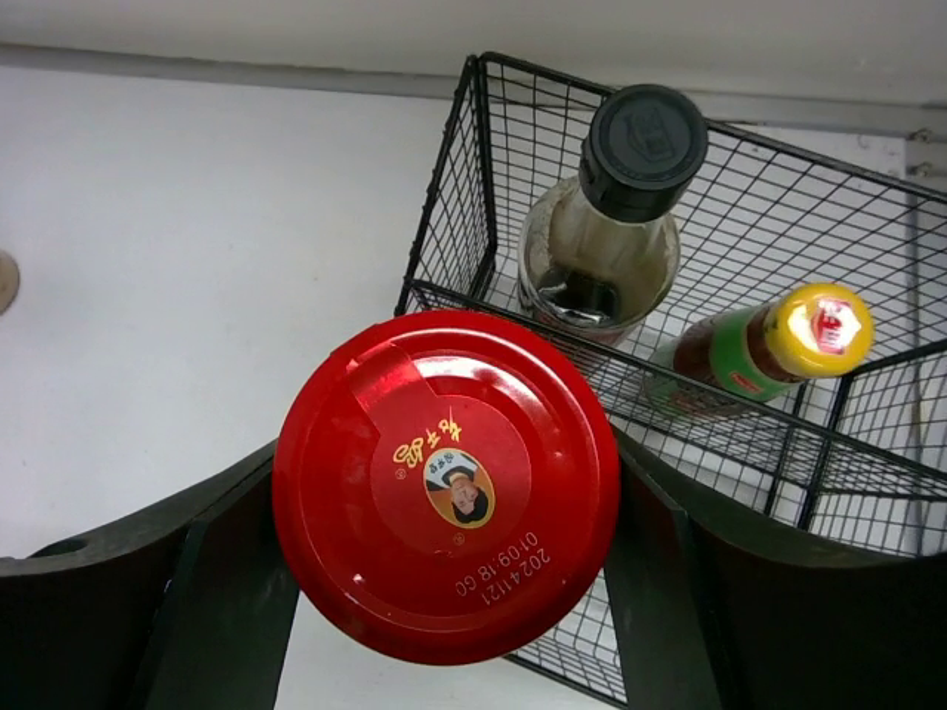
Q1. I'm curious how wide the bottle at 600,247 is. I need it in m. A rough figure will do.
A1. Somewhere near 0.05 m.

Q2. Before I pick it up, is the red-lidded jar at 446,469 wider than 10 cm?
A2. No

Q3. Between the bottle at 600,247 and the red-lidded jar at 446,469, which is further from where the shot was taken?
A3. The bottle is further away.

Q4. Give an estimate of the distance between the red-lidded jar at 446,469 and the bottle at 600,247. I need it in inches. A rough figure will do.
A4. Just about 5 in.

